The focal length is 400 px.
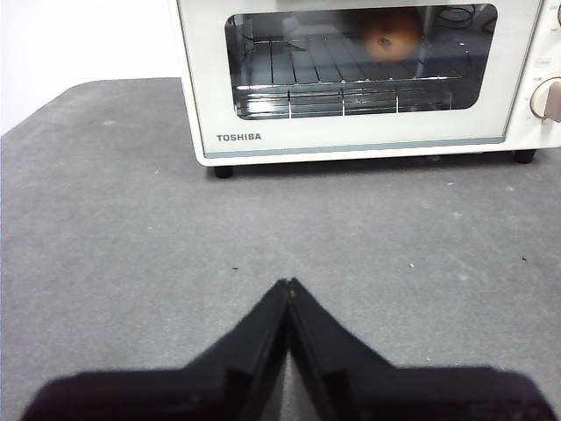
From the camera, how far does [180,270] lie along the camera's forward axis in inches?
11.94

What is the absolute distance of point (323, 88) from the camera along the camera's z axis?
0.356 metres

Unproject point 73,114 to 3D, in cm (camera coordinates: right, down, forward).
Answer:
(-31.6, -14.3, 59.2)

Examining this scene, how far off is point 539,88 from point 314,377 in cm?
37.6

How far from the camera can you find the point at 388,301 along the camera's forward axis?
27.0cm

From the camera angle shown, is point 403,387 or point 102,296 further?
point 102,296

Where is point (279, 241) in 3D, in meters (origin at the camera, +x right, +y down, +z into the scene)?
(-0.007, 0.025, 0.326)

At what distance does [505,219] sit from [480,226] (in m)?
0.025

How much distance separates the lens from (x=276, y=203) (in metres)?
0.374

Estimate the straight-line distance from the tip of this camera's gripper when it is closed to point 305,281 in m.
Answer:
0.166

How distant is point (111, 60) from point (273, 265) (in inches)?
23.86

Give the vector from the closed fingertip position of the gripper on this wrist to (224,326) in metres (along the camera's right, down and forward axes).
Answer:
(-0.041, 0.045, 0.135)

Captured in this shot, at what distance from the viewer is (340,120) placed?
37.2 centimetres

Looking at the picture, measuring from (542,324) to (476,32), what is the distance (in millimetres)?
234

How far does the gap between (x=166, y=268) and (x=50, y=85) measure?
2.025 ft

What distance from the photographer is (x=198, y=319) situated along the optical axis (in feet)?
0.864

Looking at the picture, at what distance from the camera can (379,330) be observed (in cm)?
25.1

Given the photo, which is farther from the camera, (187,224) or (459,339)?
(187,224)

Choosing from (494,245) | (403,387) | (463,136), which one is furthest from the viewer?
(463,136)

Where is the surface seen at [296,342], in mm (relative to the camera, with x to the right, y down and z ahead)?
(2, 34, 102)

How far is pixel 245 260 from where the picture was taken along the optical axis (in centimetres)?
31.0

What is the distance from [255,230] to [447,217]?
16.6cm

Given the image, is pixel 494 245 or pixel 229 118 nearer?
pixel 494 245

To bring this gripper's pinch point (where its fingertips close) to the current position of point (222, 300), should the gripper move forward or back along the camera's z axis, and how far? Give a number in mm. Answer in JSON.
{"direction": "forward", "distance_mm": 153}

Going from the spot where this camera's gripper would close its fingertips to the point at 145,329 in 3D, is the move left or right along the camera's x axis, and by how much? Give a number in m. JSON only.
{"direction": "left", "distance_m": 0.092}

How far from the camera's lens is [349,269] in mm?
296

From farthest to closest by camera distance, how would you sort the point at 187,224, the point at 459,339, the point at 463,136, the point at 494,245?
the point at 463,136, the point at 187,224, the point at 494,245, the point at 459,339
